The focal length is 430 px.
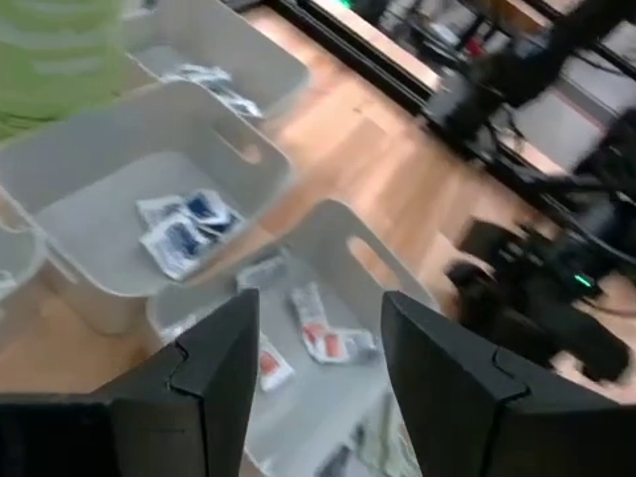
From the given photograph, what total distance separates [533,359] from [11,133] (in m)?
0.418

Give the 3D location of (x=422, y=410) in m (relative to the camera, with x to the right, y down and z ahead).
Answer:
(0.020, 0.033, 0.084)

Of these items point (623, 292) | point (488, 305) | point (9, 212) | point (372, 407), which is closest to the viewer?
point (9, 212)

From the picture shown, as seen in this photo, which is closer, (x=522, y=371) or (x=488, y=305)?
(x=522, y=371)

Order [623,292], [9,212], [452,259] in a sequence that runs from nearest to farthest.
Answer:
[9,212]
[452,259]
[623,292]

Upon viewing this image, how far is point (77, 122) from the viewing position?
0.974ft

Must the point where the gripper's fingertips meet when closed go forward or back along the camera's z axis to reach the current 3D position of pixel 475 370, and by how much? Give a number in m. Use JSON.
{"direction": "back", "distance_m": 0.041}

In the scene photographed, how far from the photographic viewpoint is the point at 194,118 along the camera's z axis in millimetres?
389

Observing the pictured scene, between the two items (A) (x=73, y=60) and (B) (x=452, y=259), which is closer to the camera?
(A) (x=73, y=60)

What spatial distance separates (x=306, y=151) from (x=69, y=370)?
34.7cm

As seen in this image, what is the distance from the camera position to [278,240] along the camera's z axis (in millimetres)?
353

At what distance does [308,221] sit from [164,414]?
1.067 feet

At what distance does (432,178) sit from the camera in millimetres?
605

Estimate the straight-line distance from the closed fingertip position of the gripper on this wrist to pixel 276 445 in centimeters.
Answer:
23.4

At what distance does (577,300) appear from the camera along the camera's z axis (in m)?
0.360

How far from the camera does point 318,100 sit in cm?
59.4

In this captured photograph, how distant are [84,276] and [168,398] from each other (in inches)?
8.30

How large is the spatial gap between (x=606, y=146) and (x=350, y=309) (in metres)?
0.257

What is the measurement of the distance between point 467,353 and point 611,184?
0.356 m

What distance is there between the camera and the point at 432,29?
8.966 feet

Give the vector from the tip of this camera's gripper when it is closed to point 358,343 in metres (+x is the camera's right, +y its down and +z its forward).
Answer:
(0.034, 0.073, 0.273)

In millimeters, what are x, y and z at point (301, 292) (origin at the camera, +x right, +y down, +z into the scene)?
(-16, 48, 384)

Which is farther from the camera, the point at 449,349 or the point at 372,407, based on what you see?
the point at 372,407

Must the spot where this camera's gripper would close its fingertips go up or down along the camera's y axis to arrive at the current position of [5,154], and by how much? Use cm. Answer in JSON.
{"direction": "up", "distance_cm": 7.4}

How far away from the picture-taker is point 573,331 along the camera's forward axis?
0.979 ft

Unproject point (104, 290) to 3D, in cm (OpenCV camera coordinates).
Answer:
(-12.2, 3.0, 23.4)

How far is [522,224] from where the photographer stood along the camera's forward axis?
63.4cm
